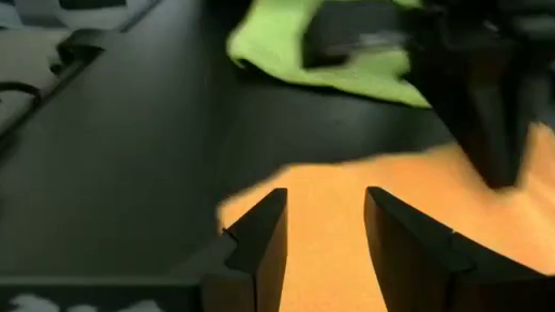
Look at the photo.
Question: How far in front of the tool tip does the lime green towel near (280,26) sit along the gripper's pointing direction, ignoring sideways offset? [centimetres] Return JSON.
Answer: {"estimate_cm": 23.0}

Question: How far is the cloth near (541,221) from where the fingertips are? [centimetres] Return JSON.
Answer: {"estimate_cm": 15.5}

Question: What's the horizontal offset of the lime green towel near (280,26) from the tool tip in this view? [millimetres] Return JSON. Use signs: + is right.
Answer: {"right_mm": -22}

